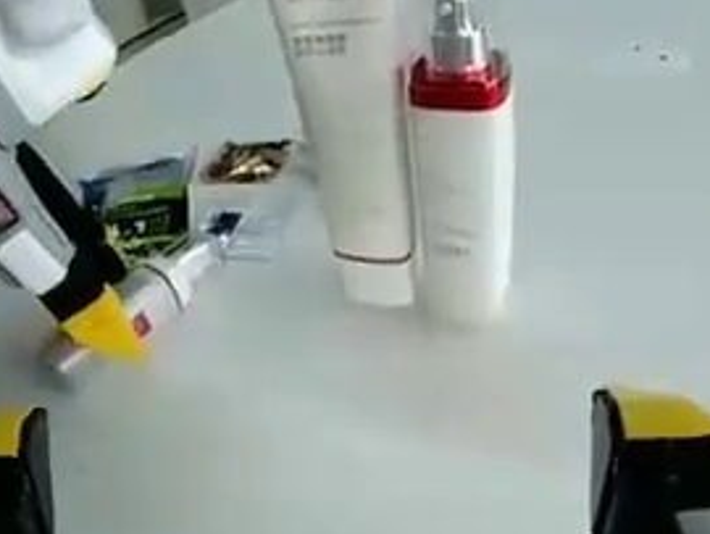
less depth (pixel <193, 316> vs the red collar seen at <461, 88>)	The red collar seen at <461, 88>
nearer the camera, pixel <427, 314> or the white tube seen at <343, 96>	The white tube seen at <343, 96>
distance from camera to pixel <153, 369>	28 cm
